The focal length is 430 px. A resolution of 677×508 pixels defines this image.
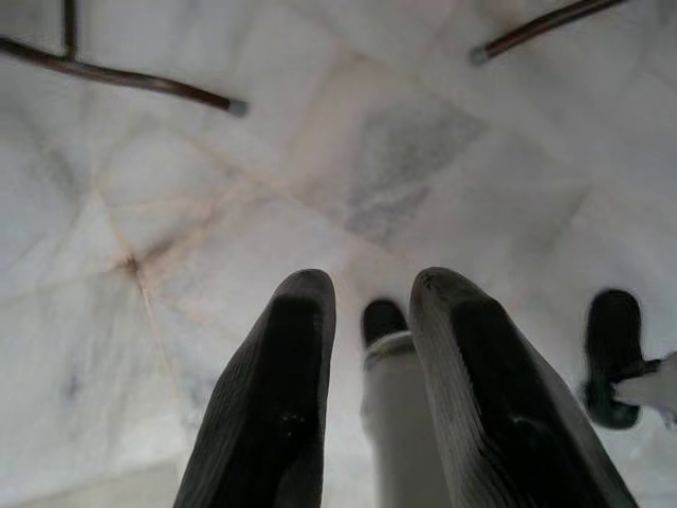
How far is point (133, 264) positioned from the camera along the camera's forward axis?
68.5 cm

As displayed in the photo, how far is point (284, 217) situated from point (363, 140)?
0.566 ft

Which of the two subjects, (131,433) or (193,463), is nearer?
(193,463)

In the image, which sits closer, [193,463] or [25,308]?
[193,463]

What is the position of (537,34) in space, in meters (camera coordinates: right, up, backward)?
(0.302, 0.340, -0.660)

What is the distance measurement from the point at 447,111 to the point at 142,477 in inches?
29.31

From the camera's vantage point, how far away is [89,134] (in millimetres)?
712

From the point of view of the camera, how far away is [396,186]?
2.171 feet

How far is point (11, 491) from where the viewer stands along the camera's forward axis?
683 millimetres

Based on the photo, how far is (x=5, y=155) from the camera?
725 millimetres

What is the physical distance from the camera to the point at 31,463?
68.3cm

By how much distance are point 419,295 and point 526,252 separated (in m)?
0.61

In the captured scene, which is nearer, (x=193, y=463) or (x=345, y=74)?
(x=193, y=463)

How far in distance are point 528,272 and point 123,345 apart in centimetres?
64.0

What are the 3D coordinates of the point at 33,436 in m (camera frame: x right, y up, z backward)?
(-0.496, -0.293, -0.684)

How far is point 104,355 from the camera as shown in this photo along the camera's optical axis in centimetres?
68.1

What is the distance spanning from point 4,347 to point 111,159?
0.35 m

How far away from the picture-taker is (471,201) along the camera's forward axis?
65.3 centimetres

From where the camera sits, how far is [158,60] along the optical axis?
71.8cm

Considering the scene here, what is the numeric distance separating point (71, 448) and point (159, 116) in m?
0.55

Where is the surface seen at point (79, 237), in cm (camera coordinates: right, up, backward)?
(-42.8, 2.6, -69.5)
